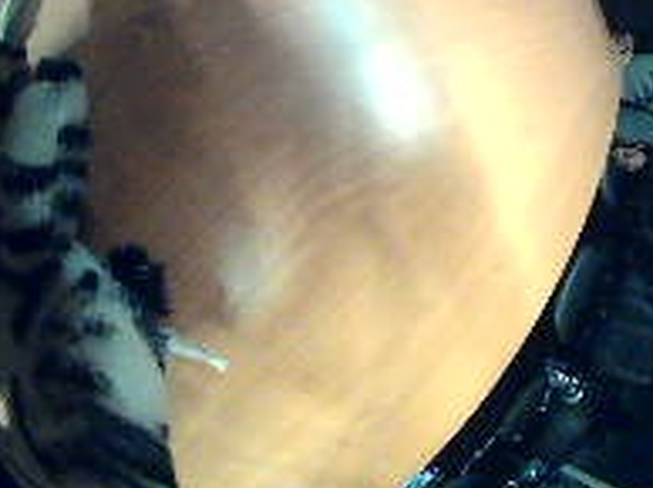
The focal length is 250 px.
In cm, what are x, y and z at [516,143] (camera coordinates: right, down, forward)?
(13.7, -7.6, 13.9)

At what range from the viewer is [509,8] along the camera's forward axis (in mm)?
112

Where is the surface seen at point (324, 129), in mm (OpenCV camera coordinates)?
(-2, -48, 100)

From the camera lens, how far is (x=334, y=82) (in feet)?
0.316

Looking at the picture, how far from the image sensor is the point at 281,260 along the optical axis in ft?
0.349

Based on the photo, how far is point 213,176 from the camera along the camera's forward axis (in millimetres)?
92

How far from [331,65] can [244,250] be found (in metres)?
0.086

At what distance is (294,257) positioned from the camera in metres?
0.108

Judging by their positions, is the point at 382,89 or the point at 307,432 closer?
the point at 382,89

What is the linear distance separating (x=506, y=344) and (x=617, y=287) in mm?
1823

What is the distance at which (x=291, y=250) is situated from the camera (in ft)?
0.351

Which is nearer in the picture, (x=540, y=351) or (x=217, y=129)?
(x=217, y=129)

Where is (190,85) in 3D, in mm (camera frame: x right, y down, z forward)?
(-56, -57, 81)

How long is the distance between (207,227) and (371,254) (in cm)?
7.3

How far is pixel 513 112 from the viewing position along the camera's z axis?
133 mm

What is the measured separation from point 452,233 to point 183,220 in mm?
135

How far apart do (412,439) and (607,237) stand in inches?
80.67

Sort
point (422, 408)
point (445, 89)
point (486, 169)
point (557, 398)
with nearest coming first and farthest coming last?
point (445, 89), point (486, 169), point (422, 408), point (557, 398)

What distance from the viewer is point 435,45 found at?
0.104 meters

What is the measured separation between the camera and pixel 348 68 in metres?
0.096

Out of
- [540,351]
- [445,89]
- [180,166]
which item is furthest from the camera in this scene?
[540,351]

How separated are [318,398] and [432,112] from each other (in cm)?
16.6
